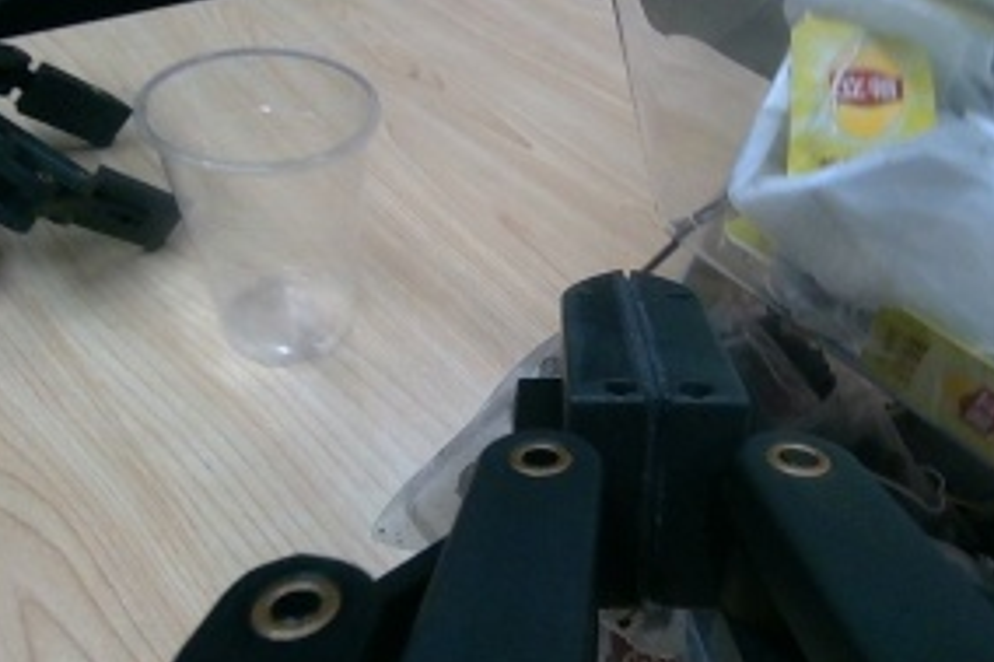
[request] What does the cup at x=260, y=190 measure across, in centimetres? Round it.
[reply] Approximately 6 centimetres.
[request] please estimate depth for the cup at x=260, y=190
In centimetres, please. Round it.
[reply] Roughly 22 centimetres.
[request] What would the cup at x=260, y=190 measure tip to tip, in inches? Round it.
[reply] Looks like 4 inches.
